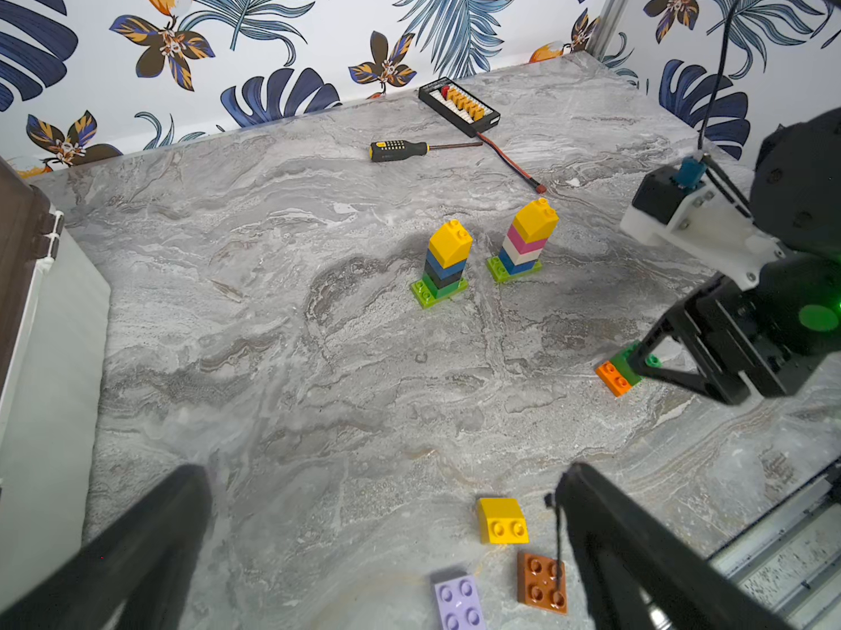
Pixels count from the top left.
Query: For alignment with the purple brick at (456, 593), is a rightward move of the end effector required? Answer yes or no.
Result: Yes
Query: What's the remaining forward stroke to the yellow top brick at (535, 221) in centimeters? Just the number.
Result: 33.5
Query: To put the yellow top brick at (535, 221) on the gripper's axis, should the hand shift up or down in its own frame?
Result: down
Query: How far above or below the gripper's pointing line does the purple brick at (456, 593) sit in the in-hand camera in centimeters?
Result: down 24.9
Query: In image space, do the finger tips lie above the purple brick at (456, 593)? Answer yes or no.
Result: Yes
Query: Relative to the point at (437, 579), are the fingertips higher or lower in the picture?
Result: Higher
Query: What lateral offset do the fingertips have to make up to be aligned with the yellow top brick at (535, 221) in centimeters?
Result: right 16.6
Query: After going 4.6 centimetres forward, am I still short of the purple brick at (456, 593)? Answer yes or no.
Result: Yes
